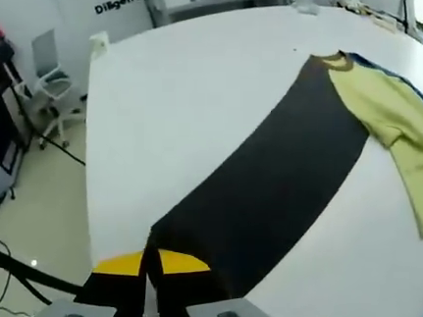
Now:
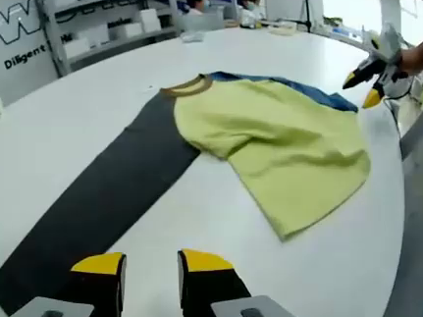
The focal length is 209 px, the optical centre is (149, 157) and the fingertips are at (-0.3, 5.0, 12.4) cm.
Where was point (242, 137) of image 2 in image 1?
[397, 131]
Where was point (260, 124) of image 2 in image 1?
[407, 123]
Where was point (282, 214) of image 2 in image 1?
out of view
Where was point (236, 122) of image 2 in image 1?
[389, 114]
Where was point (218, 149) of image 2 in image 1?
[383, 136]
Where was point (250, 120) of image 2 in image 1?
[401, 116]
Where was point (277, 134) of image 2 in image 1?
[417, 138]
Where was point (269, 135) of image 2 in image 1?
[413, 137]
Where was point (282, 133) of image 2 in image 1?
[420, 139]
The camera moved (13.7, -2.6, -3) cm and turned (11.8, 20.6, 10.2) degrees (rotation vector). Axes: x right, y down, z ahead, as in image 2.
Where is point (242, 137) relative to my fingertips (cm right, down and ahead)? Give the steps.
In image 1: (397, 131)
Lens distortion: too large to triangulate
Depth by eye ~ 26.7 cm
Right of the camera ~ 12.9 cm
Down from the camera ~ -2.7 cm
From the fingertips = (right, down, depth) - fingertips = (12.9, -2.7, 26.7) - (-0.3, 5.0, 12.4) = (13.2, -7.7, 14.3) cm
Between the fingers? no
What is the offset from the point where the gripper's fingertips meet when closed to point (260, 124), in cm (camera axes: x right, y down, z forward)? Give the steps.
In image 1: (407, 123)
Lens distortion: too large to triangulate
Depth by eye ~ 26.9 cm
Right of the camera ~ 16.1 cm
Down from the camera ~ -4.8 cm
From the fingertips = (right, down, depth) - fingertips = (16.1, -4.8, 26.9) - (-0.3, 5.0, 12.4) = (16.4, -9.8, 14.5) cm
Between the fingers? no
